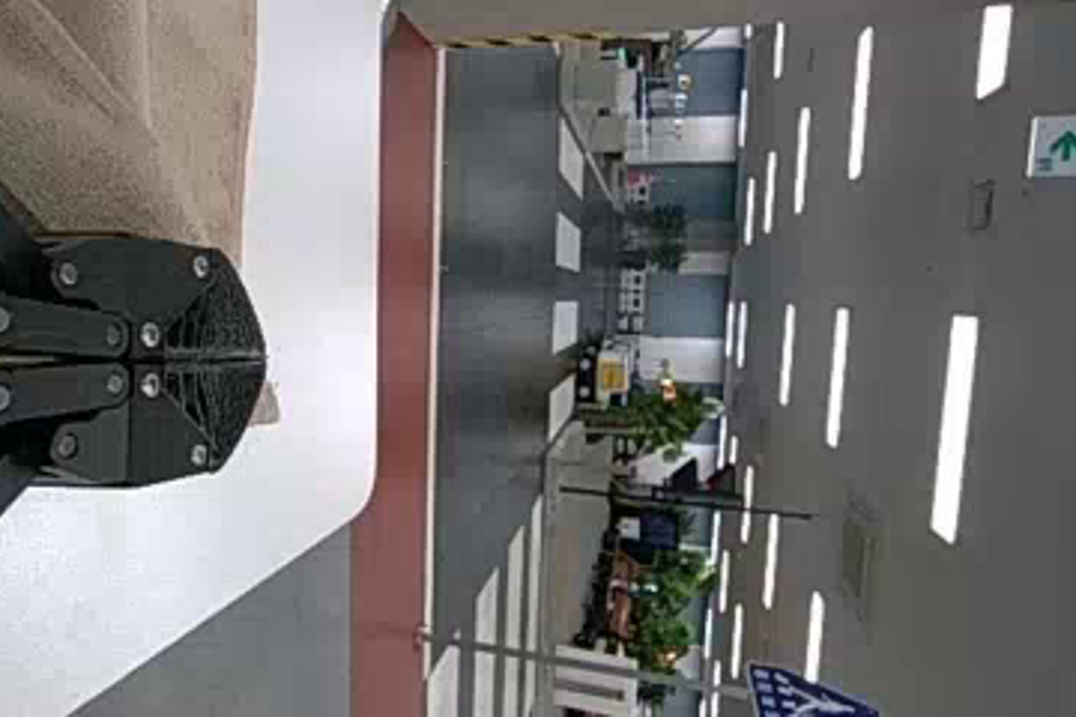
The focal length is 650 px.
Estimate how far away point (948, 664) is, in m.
3.51
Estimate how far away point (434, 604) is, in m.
3.47
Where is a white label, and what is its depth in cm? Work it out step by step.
Pixel: (1065, 156)
Edge pixels: (1065, 119), (1068, 175)
Apparent size = √((1068 − 1065)² + (175 − 119)²) = 56 px
Actual size ≈ 21.4 cm
Distance from the camera = focal length × actual size ÷ apparent size = 650 × 21.4 ÷ 56 = 248.4 cm
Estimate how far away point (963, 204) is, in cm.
366.8
